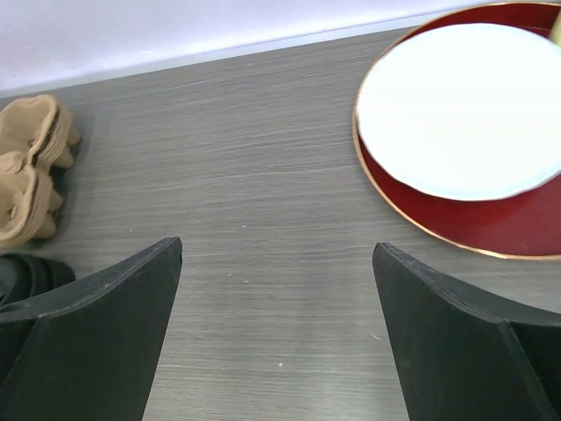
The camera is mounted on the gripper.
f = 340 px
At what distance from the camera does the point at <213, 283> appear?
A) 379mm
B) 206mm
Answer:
A
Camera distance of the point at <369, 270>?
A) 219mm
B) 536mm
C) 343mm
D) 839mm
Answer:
C
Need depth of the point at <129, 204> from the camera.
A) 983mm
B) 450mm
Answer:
B
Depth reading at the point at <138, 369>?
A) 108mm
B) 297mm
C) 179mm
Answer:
A
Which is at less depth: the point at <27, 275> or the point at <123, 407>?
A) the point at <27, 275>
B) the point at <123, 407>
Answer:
B
